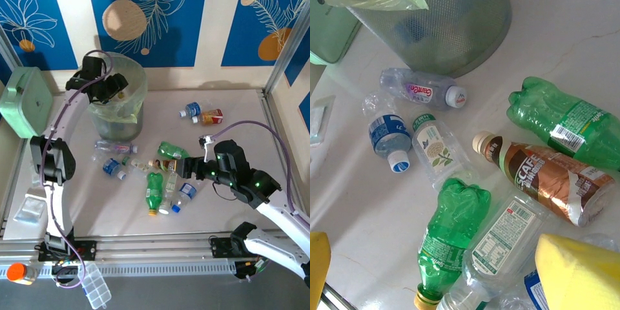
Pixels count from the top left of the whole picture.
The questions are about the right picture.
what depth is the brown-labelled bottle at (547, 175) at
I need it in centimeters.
25.0cm.
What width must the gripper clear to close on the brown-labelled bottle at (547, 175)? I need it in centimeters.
About 5.5cm, judging by the image.
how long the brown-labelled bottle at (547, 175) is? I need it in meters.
Approximately 0.162m.
